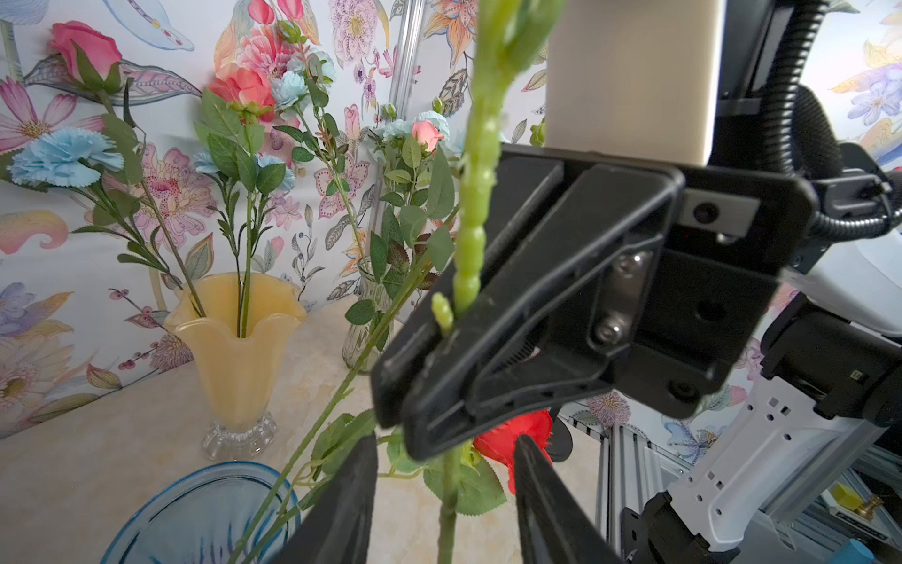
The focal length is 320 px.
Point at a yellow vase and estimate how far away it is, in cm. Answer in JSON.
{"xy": [236, 363], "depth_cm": 35.8}
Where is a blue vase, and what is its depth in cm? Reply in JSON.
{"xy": [189, 525], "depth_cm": 21.2}
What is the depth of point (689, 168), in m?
0.082
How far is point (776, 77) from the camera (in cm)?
11.9
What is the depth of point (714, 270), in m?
0.084
